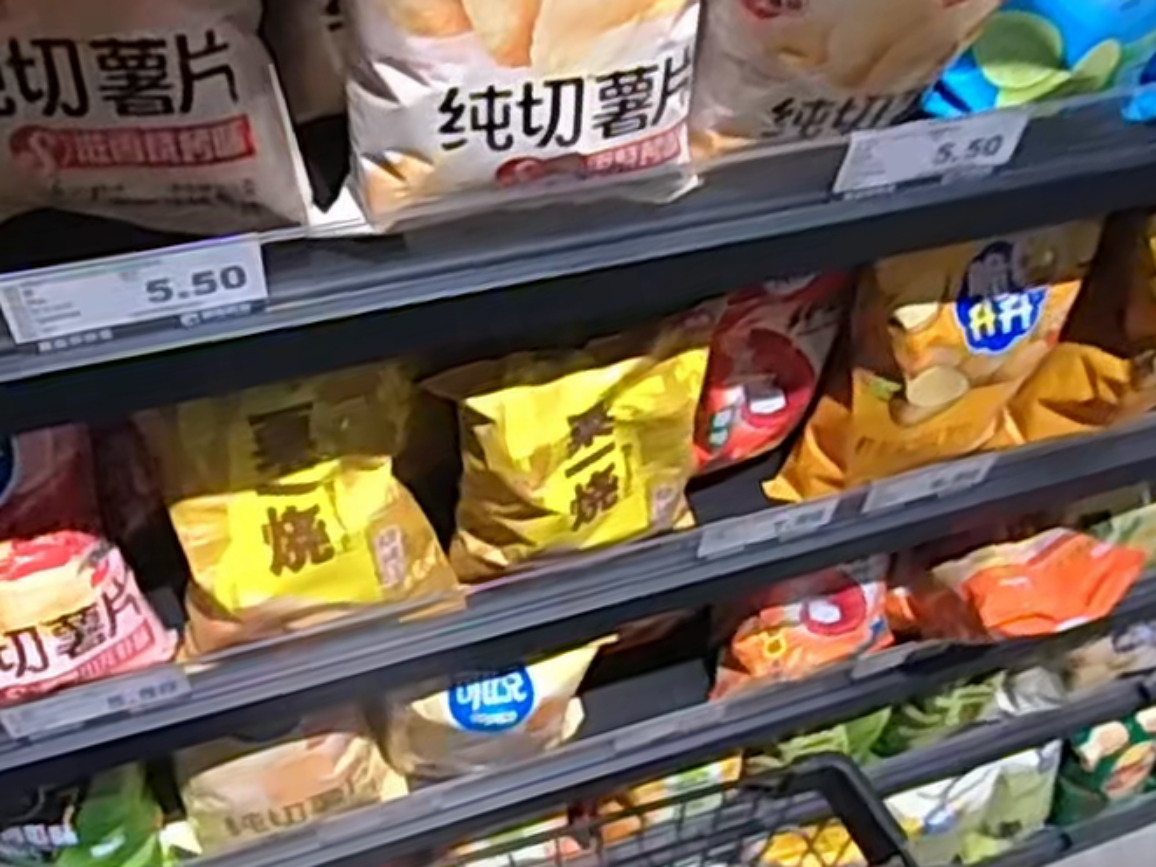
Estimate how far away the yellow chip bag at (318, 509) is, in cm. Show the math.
Opposite edges: (146, 451), (416, 389)
Real span ≈ 14.1 cm
Apparent span = √((416 - 146)² + (451 - 389)²) = 277 px
Focal length ≈ 1210 px
Depth = focal length × real span / apparent span = 1210 × 14.1 / 277 = 61.6 cm
